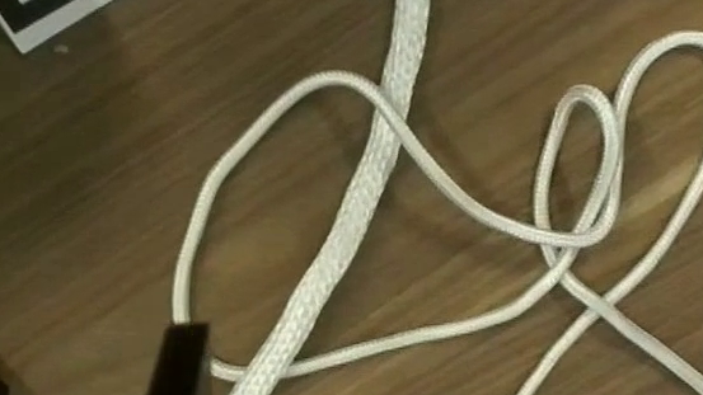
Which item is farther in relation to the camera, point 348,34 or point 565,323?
point 565,323

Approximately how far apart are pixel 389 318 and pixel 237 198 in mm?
87

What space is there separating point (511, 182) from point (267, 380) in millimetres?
138

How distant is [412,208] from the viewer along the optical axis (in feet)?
1.345

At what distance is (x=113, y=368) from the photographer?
0.393 m

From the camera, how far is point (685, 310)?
446mm

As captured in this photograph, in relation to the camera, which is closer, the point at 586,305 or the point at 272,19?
the point at 272,19

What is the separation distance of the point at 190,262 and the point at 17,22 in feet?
0.385

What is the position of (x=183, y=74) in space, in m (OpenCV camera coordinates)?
(-0.069, -0.050, 0.378)

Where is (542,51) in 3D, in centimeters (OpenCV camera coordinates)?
(8.2, -6.3, 41.2)

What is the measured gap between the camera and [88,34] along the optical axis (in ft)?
1.203

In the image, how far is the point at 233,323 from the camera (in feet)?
1.315

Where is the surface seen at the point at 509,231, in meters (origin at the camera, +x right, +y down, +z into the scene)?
(0.066, 0.015, 0.397)

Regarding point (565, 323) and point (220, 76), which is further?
point (565, 323)

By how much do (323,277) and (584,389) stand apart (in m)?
0.140

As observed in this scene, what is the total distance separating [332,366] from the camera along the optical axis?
41.3 cm

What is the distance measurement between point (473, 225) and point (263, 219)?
0.094 meters

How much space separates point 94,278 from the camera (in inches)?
15.13

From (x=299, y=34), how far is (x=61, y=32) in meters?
0.096

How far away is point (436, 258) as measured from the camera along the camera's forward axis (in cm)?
41.6

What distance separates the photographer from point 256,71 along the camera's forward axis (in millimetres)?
385
